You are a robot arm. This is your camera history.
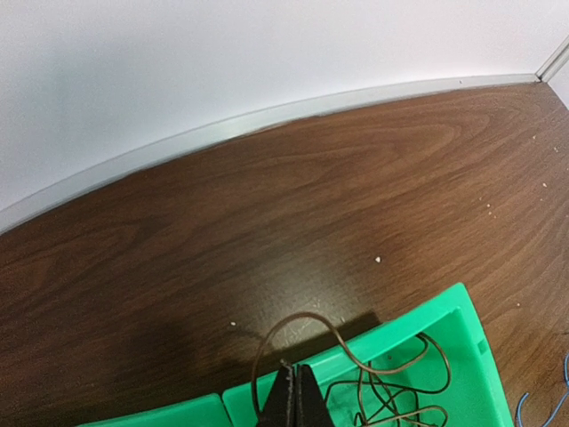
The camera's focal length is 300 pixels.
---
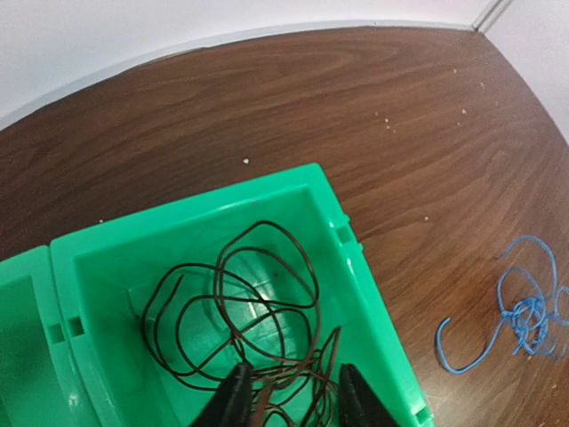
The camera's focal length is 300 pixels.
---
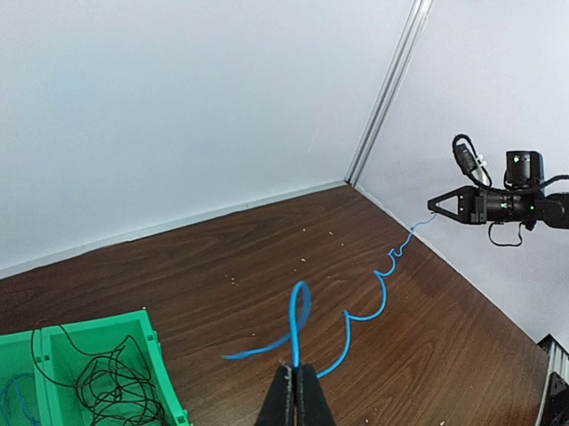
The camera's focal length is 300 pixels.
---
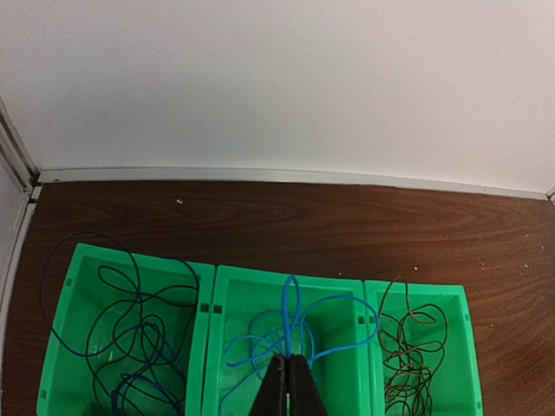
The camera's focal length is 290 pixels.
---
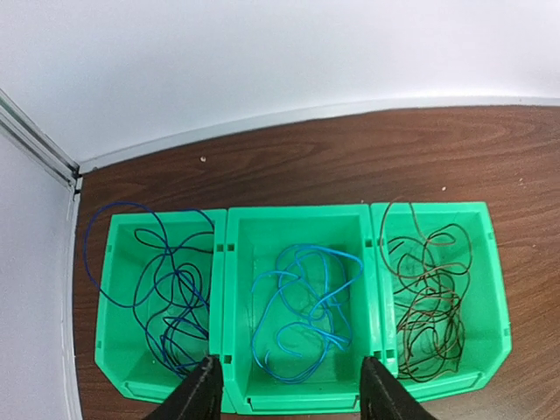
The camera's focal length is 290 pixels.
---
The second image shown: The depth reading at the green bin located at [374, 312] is 115 mm.
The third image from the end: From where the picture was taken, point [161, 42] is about 325 mm away.
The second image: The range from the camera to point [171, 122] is 209 mm.
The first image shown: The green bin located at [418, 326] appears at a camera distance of 117 mm.
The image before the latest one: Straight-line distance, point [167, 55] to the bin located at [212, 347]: 268 mm.
